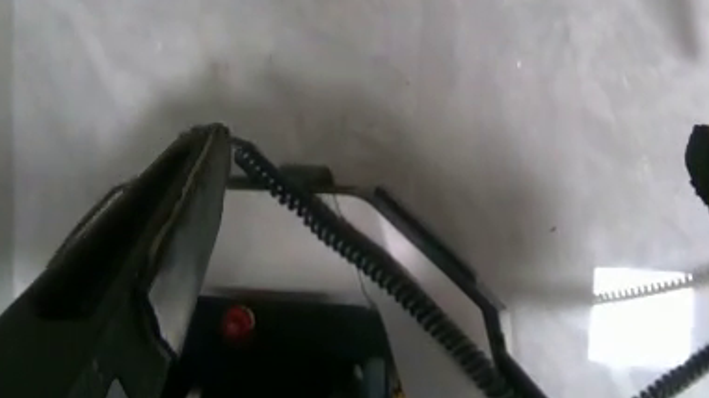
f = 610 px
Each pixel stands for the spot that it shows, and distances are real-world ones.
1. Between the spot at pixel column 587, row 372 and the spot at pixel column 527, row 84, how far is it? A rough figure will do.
36 cm.
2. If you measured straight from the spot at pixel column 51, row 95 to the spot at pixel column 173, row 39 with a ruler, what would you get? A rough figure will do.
19 cm.
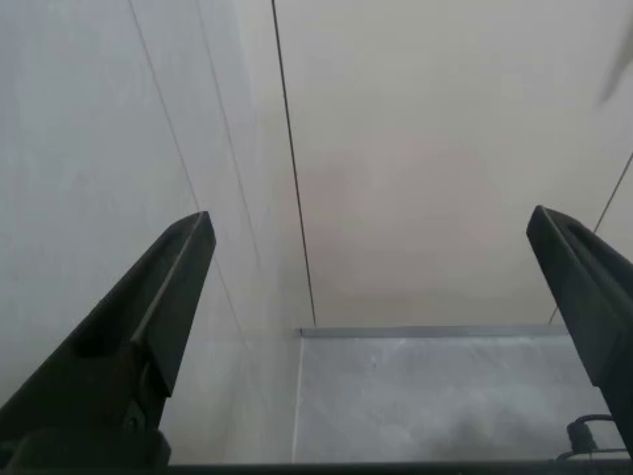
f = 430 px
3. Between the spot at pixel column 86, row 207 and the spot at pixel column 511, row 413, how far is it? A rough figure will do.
74 cm.
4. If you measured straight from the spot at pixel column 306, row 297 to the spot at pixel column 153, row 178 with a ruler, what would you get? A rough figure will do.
46 cm.
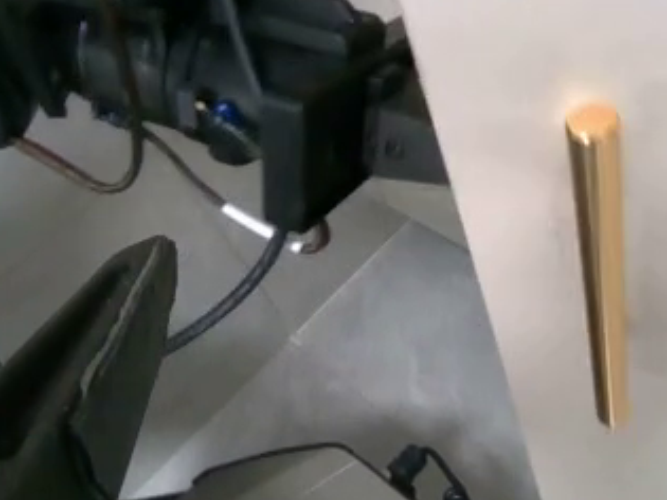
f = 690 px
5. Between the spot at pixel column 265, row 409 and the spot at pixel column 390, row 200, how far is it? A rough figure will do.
34 cm.
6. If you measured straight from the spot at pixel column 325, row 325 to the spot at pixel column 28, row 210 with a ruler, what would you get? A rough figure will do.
44 cm.
